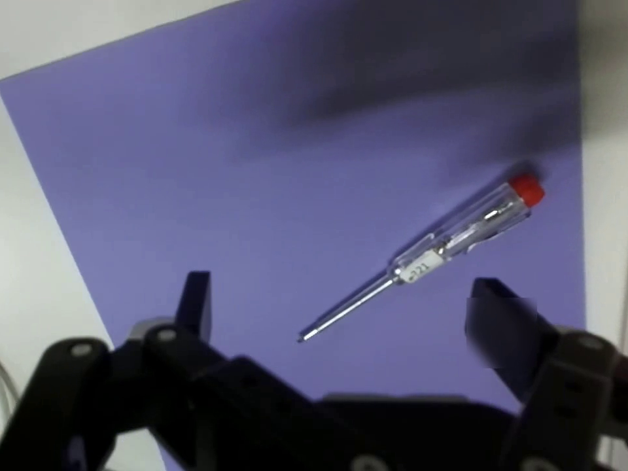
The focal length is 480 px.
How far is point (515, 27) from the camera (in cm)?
19.4
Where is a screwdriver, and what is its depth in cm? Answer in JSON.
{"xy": [420, 265], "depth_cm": 22.7}
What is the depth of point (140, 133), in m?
0.239
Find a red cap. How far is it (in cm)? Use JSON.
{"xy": [526, 190], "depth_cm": 20.4}
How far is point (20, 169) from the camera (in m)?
0.258
